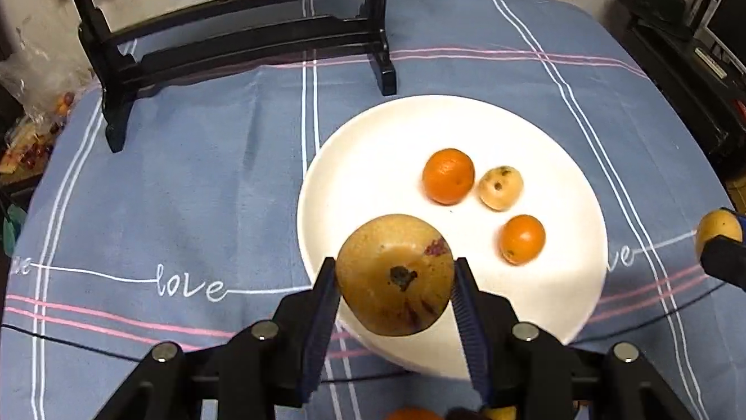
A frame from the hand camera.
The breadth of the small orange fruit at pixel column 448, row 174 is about 4.2 centimeters.
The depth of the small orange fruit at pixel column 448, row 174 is 26.7 centimeters.
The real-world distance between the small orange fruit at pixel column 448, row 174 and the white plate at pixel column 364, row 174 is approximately 7.3 centimeters.
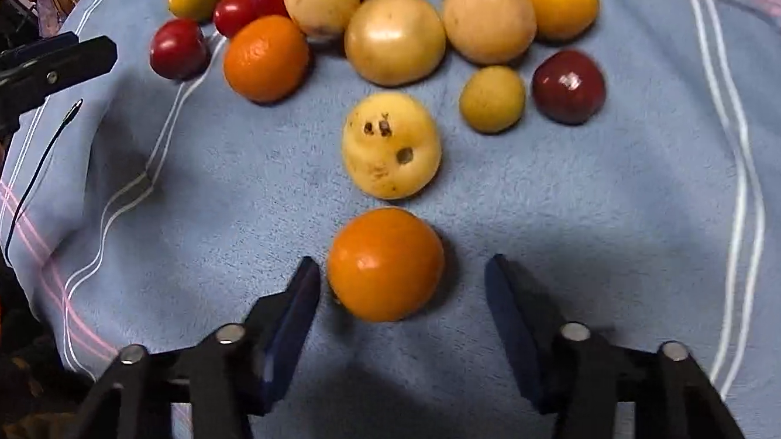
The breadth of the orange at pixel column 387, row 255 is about 3.7 centimeters.
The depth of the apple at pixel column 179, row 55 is 17.7 centimeters.
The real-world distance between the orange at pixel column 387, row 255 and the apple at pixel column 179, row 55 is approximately 17.7 centimeters.
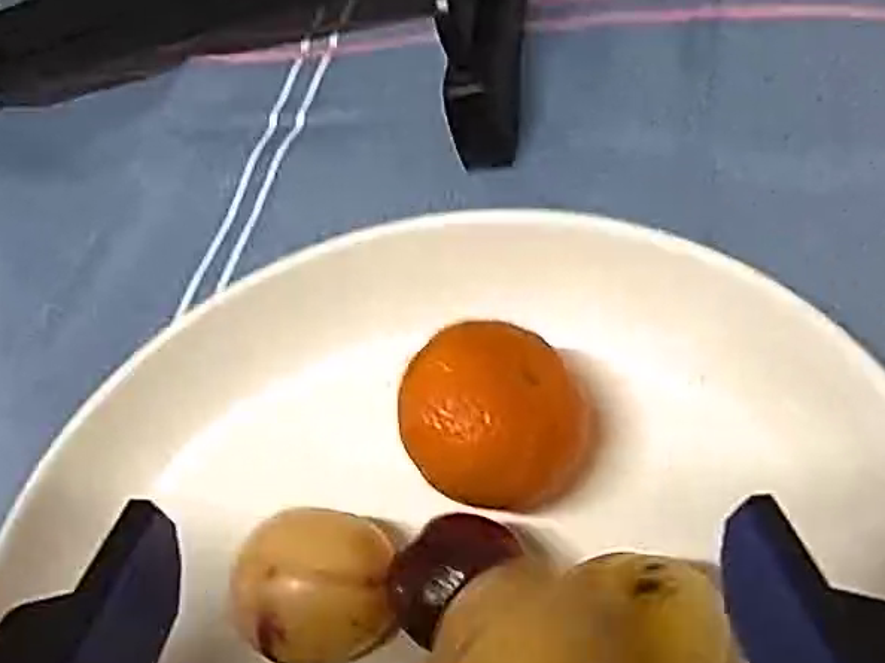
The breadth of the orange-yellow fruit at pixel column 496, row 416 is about 4.1 centimeters.
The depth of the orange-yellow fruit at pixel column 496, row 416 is 19.4 centimeters.
